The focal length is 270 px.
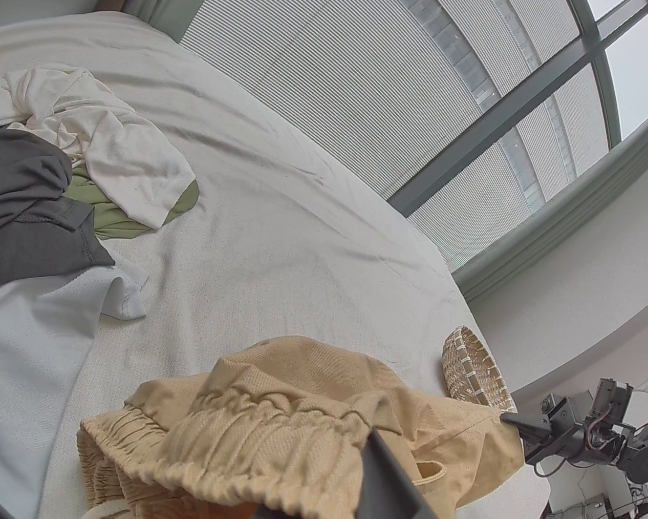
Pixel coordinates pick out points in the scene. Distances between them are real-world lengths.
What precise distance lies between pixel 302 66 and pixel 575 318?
2.146m

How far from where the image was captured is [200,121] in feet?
1.604

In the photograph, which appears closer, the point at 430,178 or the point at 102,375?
the point at 102,375

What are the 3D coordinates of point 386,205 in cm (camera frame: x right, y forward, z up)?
(29.5, 123.8, 26.2)

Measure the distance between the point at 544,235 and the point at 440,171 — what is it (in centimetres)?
97.5

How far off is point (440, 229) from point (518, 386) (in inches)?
47.92

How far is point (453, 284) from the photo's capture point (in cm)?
124.6

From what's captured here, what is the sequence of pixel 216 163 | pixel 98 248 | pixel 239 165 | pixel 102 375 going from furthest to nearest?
pixel 239 165
pixel 216 163
pixel 98 248
pixel 102 375

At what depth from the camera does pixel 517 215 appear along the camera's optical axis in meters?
1.520

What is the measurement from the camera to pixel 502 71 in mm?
1049

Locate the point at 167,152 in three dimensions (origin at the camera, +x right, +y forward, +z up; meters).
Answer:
(-0.210, 0.317, 0.145)

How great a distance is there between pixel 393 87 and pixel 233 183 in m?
1.059

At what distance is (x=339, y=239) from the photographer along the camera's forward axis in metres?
0.586

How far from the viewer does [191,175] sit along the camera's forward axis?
13.41 inches

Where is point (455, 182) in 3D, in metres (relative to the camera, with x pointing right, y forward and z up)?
(0.721, 1.349, 0.439)

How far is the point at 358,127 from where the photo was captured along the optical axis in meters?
1.217

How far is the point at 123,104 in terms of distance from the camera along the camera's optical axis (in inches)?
11.10

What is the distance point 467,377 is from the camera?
17.11 inches

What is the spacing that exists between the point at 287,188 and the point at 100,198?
1.259 feet

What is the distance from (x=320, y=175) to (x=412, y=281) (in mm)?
430

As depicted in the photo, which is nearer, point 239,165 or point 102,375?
point 102,375

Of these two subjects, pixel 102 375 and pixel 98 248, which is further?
pixel 98 248

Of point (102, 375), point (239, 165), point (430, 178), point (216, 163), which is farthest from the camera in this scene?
point (430, 178)
